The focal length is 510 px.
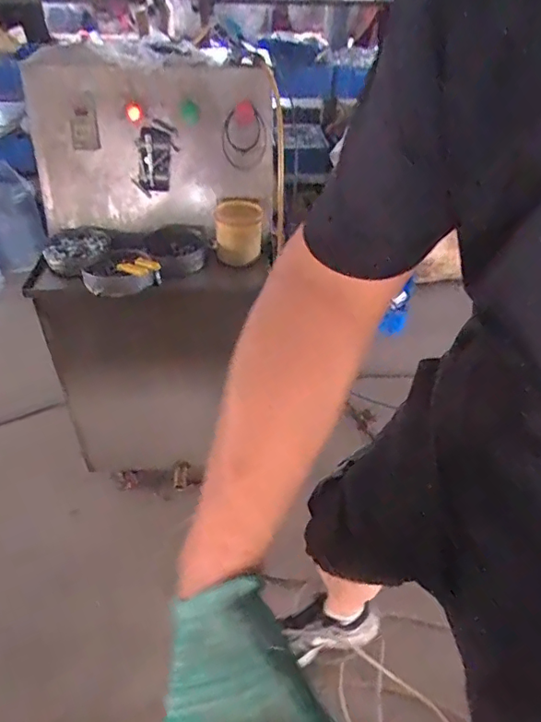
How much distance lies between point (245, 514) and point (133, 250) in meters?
0.912

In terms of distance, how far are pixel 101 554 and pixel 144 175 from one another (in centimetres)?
108.3

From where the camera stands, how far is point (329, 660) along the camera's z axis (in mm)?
1163

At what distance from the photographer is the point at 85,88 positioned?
40.52 inches

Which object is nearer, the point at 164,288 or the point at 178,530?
the point at 164,288

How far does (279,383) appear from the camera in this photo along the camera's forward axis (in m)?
0.356

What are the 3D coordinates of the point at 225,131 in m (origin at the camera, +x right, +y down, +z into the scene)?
(-0.094, -0.479, 1.072)

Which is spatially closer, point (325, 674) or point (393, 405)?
point (393, 405)

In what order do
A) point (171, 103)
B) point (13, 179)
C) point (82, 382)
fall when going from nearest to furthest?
point (171, 103) < point (82, 382) < point (13, 179)

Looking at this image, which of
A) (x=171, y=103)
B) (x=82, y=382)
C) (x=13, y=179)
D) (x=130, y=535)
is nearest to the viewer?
(x=171, y=103)

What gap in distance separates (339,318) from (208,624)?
212 millimetres

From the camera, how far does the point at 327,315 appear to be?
362 mm

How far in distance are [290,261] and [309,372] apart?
0.266 ft

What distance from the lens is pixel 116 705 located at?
1.193 m

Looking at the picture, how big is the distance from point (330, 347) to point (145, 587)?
132.2cm

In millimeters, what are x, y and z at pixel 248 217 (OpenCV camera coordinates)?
(-47, -306, 1091)

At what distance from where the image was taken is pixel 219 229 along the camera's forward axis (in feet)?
3.597

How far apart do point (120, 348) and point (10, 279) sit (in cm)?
158.8

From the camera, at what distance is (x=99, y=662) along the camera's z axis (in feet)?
4.202

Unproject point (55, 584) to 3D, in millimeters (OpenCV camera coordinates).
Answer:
(-603, 627, 1436)

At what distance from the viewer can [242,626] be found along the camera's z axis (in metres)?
0.290

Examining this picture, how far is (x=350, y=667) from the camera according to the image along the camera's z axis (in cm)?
113.6

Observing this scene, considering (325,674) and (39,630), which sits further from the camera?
(39,630)
